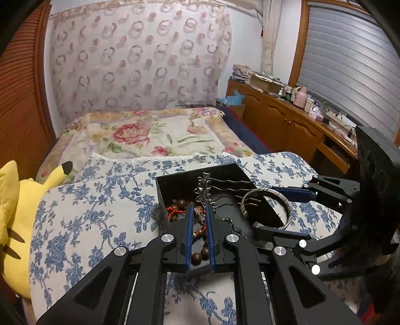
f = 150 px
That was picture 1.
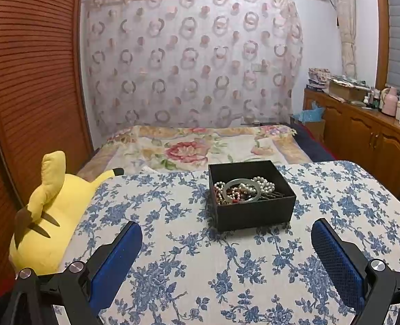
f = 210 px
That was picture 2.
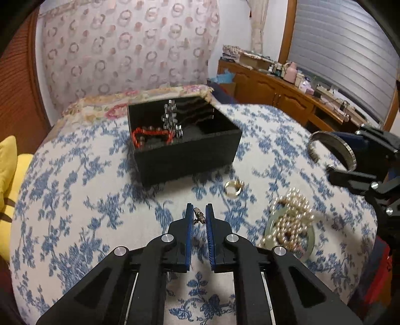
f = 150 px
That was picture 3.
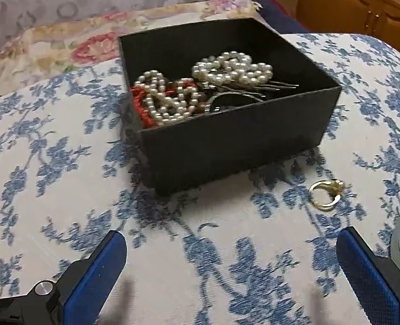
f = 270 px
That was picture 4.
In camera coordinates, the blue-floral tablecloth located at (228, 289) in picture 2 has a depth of 23.4 cm.
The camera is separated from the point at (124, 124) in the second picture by 219.3 cm.
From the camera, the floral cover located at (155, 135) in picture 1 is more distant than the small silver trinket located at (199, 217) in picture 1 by 71.8 cm.
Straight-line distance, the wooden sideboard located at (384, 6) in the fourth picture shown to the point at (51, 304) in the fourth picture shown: 158.9 cm.
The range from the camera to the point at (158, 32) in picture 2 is 178.6 cm.
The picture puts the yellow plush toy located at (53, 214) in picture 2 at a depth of 49.6 cm.
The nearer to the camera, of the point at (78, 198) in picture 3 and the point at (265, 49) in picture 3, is the point at (78, 198) in picture 3.
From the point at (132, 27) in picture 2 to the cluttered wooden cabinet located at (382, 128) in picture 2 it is 238.0 cm.
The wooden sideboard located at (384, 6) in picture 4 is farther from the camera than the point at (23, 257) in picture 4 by 82.2 cm.
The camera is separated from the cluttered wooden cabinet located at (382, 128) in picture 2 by 107.2 cm.
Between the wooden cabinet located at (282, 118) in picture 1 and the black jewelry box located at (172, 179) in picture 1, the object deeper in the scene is the wooden cabinet.
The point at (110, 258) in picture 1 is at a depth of 5.8 cm.
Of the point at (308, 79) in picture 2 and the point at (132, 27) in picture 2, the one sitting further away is the point at (308, 79) in picture 2.
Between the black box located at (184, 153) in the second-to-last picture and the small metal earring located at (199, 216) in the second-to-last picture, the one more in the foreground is the small metal earring.
